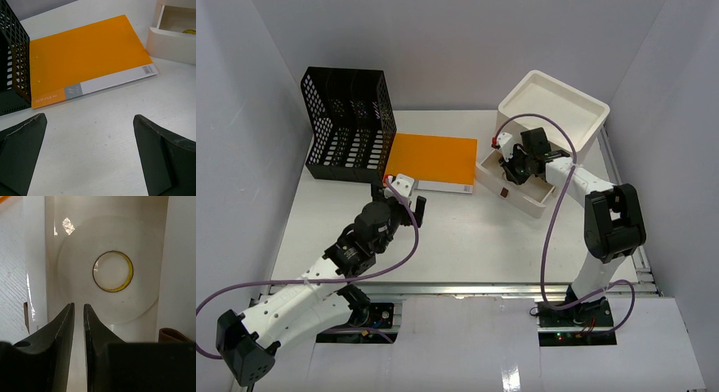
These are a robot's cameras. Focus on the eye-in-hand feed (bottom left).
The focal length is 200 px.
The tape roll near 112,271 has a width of 0.05 meters.
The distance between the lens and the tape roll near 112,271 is 0.22 meters.
